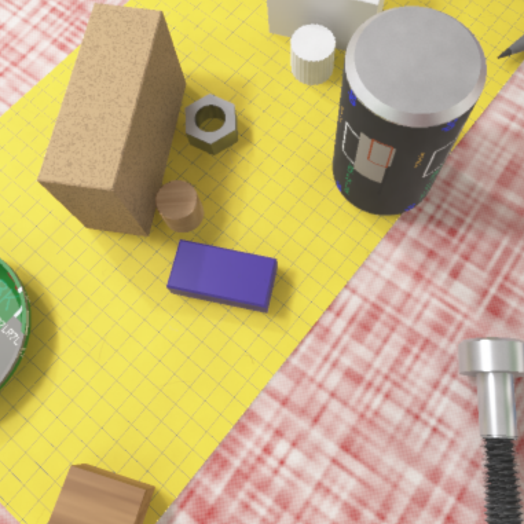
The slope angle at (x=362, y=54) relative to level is 1 deg.
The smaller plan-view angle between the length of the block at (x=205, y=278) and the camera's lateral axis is 13 deg.
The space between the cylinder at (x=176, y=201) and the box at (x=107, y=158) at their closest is 0.6 cm.
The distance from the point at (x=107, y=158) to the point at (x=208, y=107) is 10.0 cm.
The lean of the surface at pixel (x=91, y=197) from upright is 0 deg.
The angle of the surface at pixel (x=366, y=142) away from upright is 0 deg.
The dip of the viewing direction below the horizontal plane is 74 deg.
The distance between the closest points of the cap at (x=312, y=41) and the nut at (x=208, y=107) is 5.0 cm.
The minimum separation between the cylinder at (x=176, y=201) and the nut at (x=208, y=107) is 3.2 cm.
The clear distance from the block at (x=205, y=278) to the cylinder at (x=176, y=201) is 1.0 cm.
